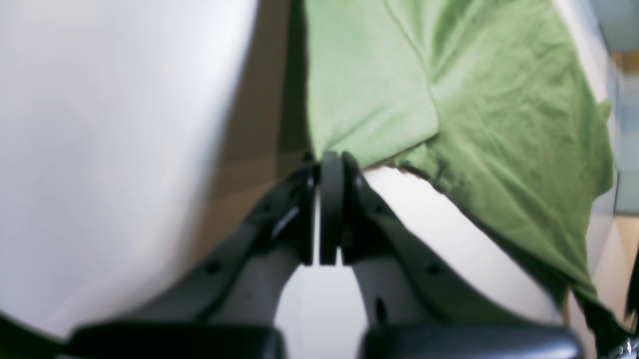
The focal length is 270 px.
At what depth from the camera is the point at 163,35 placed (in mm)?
142

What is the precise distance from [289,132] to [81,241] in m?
0.119

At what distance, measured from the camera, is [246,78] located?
16.2 cm

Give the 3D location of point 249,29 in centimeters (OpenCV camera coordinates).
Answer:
(-4.5, -9.2, 16.3)

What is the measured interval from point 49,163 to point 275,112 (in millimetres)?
112

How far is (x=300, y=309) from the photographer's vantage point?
17.9cm

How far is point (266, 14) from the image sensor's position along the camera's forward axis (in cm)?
16.7

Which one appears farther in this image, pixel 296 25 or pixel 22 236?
pixel 296 25

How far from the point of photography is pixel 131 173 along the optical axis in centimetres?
13.6

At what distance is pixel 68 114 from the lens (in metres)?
0.124

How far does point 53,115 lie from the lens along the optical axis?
121mm

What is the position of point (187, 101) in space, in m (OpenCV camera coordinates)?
(-0.075, -0.044, 0.148)

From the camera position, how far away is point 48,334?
0.119 m

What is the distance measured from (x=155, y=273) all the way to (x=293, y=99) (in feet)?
0.415

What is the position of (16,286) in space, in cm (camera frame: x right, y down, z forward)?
(-13.4, 4.6, 11.5)

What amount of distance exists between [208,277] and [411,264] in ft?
0.152

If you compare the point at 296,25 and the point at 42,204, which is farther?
the point at 296,25

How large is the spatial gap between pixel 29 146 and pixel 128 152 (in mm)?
36

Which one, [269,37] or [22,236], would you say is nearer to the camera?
[22,236]

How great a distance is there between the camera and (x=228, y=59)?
157 mm

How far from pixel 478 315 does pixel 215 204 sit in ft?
0.449
